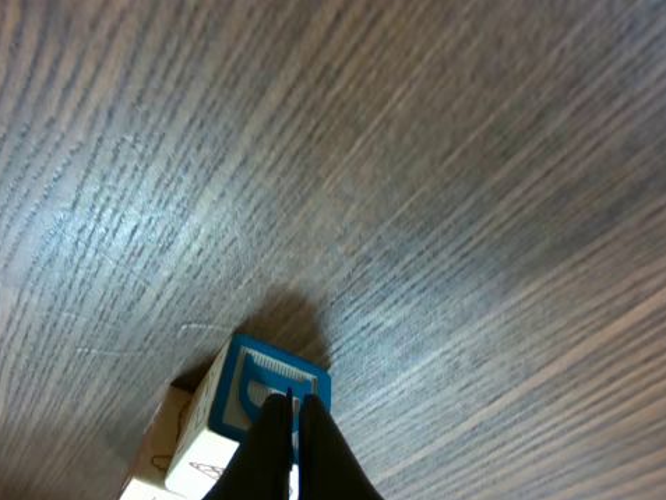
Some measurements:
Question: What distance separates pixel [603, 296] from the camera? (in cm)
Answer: Around 10.6 centimetres.

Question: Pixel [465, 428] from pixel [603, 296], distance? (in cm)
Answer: It's about 5.5 centimetres.

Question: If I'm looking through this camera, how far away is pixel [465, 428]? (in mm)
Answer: 135 millimetres or so.

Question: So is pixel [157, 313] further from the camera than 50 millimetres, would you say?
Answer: yes

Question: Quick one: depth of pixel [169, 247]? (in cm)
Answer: Looks like 10.3 centimetres.

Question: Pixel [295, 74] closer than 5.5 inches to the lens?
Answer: yes

